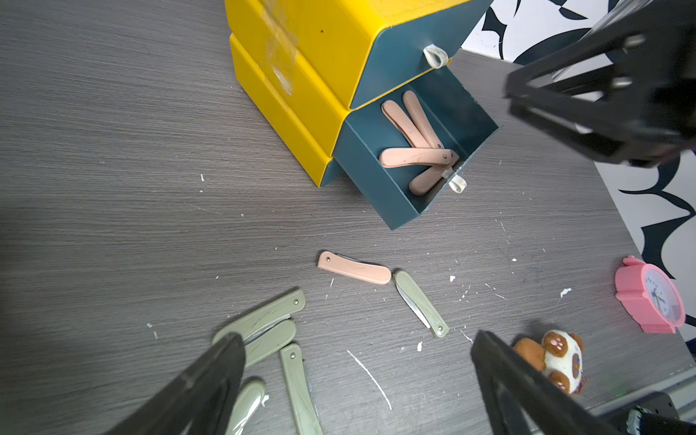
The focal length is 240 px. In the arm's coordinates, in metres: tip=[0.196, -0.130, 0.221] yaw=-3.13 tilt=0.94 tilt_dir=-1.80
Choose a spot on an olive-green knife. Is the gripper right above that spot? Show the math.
Olive-green knife: at (411, 293)
Where the gripper would land: (297, 336)
Gap right in the picture ~ 0.148 m
Gap up in the picture ~ 0.048 m
Picture right, in the arm's axes = (cos(yaw), sin(yaw)) = (cos(-3.13), sin(-3.13)) = (-1.000, -0.012)
Picture up, in the arm's axes = (-sin(yaw), cos(yaw)) = (0.012, -1.000)
Move = gap right * picture right + gap up * picture up = 0.148 * (-1.000, -0.012) + 0.048 * (0.012, -1.000) = (-0.147, -0.050) m
Target = tip + move = (0.196, -0.130) + (-0.147, -0.050) = (0.049, -0.180) m
Distance to move = sqrt((-0.147)**2 + (-0.050)**2) = 0.155 m
Lined up (within 0.02 m)? 0.155 >= 0.02, so no
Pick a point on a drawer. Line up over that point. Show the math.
Drawer: at (462, 124)
Where the gripper would land: (297, 336)
Gap right in the picture ~ 0.186 m
Gap up in the picture ~ 0.244 m
Picture right, in the arm's axes = (cos(yaw), sin(yaw)) = (cos(-3.13), sin(-3.13)) = (-1.000, -0.012)
Picture up, in the arm's axes = (-sin(yaw), cos(yaw)) = (0.012, -1.000)
Move = gap right * picture right + gap up * picture up = 0.186 * (-1.000, -0.012) + 0.244 * (0.012, -1.000) = (-0.183, -0.246) m
Target = tip + move = (0.196, -0.130) + (-0.183, -0.246) = (0.013, -0.376) m
Distance to move = sqrt((-0.183)**2 + (-0.246)**2) = 0.307 m
Lined up to begin with (within 0.02 m)? 0.307 >= 0.02, so no
